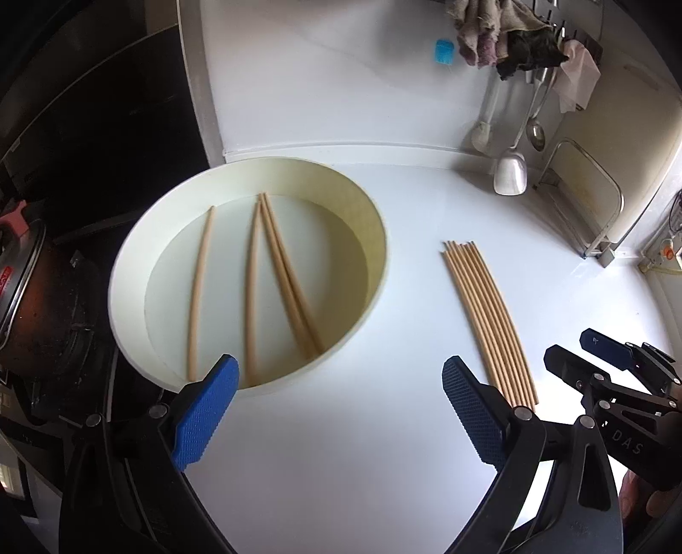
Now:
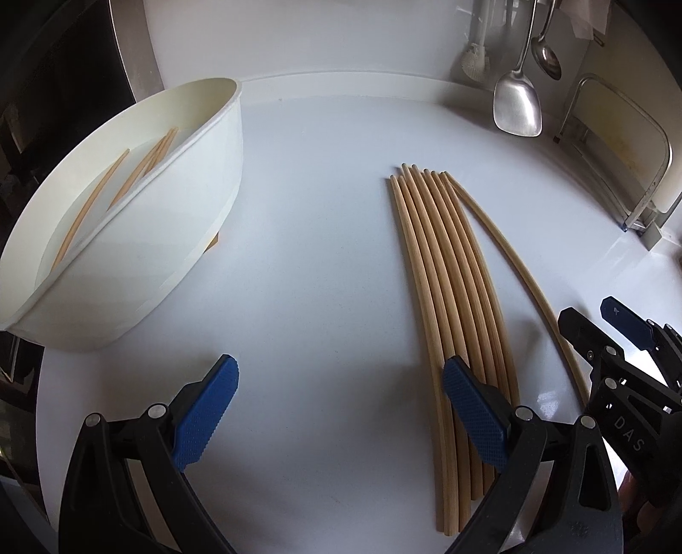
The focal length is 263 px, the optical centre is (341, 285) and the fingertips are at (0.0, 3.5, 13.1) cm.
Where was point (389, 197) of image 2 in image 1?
[447, 268]
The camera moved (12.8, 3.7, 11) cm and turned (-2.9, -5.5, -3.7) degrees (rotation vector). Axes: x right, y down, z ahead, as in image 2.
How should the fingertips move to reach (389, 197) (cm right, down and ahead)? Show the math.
Same point in image 1: (447, 268)
Lens distortion: too large to triangulate
Depth by eye ≈ 18.5 cm
Right of the camera ≈ 3.6 cm
Down from the camera ≈ -6.5 cm
Offset = (right, down, depth) - fingertips = (3.6, -6.5, 18.5) - (0.0, 3.5, 13.1) = (3.6, -10.0, 5.4) cm
Between the fingers? no
